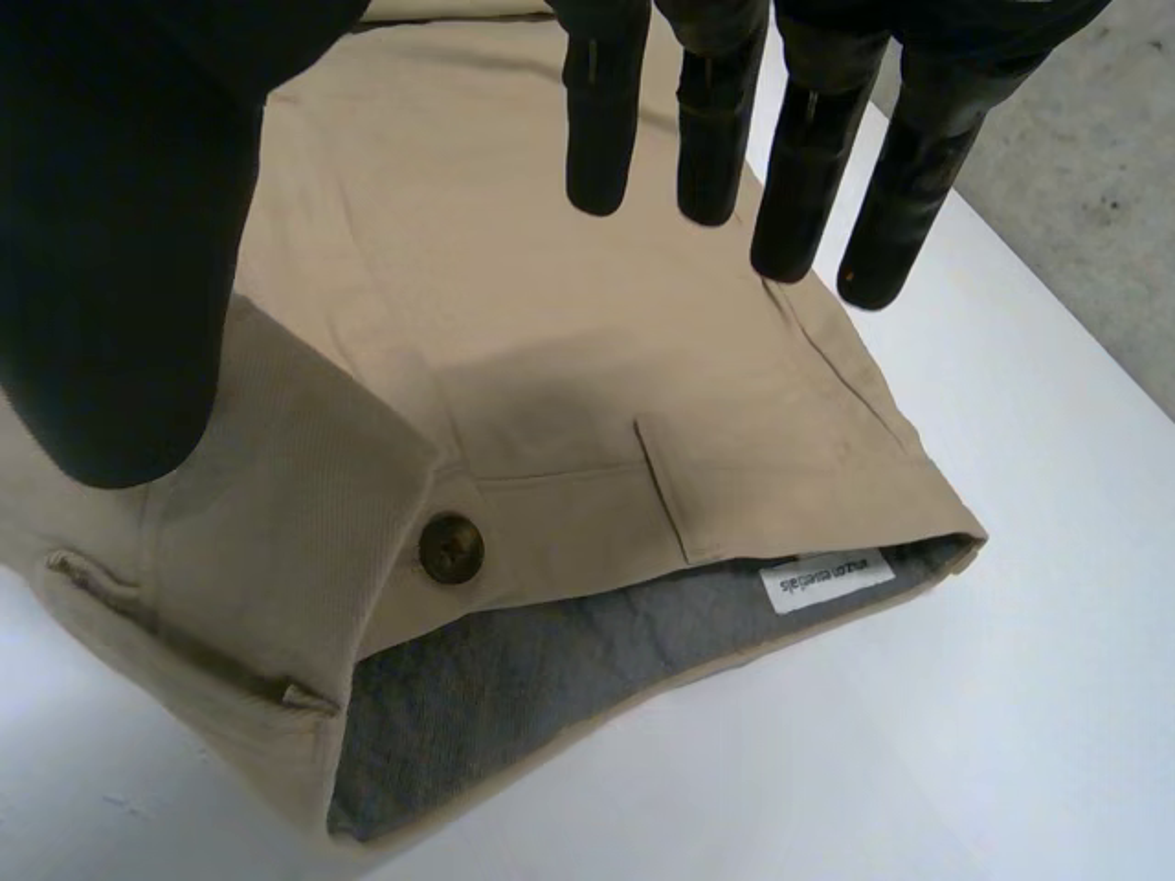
> Sweeping a vertical line from the image's left edge toward its right, would it reach the brown button located at (454, 547) before the white label located at (827, 579)?
1: no
2: yes
2
> An arrow drawn on the photo from the brown button located at (454, 547) to the white label located at (827, 579) points which way horizontally, left or right?
1: left
2: right
2
